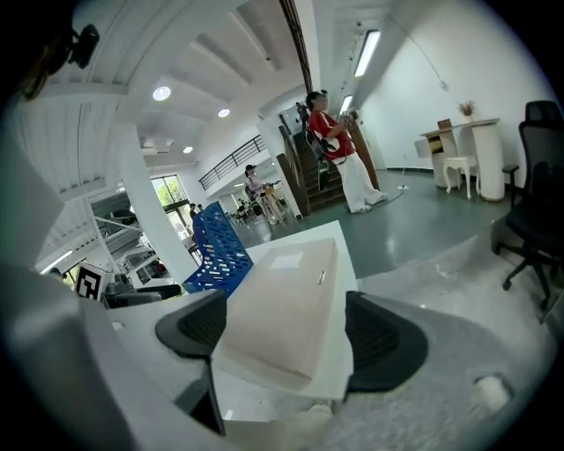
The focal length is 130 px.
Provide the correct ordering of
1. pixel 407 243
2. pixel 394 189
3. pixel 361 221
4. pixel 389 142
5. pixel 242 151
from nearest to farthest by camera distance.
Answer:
pixel 407 243
pixel 361 221
pixel 394 189
pixel 389 142
pixel 242 151

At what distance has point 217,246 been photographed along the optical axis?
0.438 metres

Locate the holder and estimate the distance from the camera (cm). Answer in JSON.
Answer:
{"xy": [216, 247], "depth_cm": 43.3}

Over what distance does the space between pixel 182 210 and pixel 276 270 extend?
9062 millimetres

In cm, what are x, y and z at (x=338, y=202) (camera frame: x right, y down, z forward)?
(109.1, -48.9, 250.5)

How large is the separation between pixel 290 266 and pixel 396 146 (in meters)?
4.128

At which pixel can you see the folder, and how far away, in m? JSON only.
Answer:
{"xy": [286, 309], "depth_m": 0.213}

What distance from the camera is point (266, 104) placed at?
212.26 inches

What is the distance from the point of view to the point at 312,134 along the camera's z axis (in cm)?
140.9

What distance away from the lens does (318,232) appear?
0.587 metres

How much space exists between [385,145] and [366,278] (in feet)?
13.680

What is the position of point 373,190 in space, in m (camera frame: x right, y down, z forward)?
(1.246, -0.504, 1.620)

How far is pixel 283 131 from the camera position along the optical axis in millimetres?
3965

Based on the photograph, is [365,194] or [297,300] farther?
[365,194]

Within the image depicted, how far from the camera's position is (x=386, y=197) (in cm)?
171.3

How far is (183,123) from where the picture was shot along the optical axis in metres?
4.697

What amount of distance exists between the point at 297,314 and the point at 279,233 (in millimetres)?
2370

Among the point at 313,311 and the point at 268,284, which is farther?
the point at 268,284

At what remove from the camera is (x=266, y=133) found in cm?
233.9
